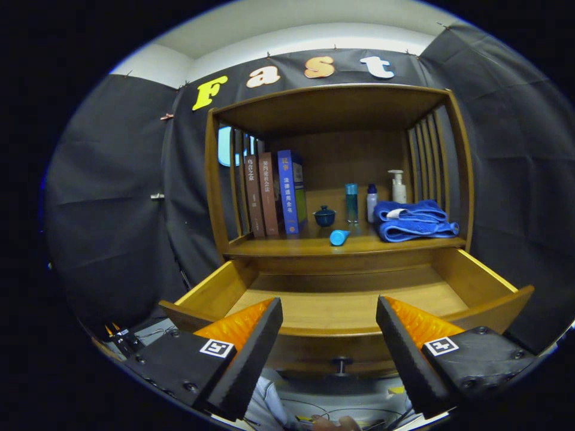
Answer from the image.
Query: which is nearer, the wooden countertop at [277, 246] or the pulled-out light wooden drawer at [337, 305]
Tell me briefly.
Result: Should be the pulled-out light wooden drawer.
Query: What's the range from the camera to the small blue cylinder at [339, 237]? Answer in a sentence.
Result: The depth is 15.7 inches.
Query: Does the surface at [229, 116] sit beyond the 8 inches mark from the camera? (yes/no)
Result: yes
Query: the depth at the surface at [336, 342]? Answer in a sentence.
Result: That's 4.9 inches.
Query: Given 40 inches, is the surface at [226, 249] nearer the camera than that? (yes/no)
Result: yes
